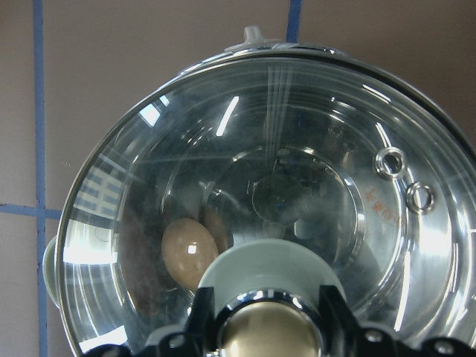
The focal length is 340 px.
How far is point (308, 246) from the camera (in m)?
0.283
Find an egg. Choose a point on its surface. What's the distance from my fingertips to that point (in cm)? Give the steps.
Where the fingertips would meet: at (265, 305), depth ≈ 16.0 cm
Egg: at (189, 245), depth ≈ 25.6 cm
Forward = object depth - fingertip depth = 25.6 - 16.0 = 9.6 cm
Right of the fingertips ≈ -5.0 cm
Down from the fingertips ≈ -0.8 cm
Straight-line distance = sqrt(forward^2 + right^2 + down^2) = sqrt(9.6^2 + (-5.0)^2 + (-0.8)^2) = 10.9 cm
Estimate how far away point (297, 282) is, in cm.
14.5
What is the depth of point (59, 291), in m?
0.195
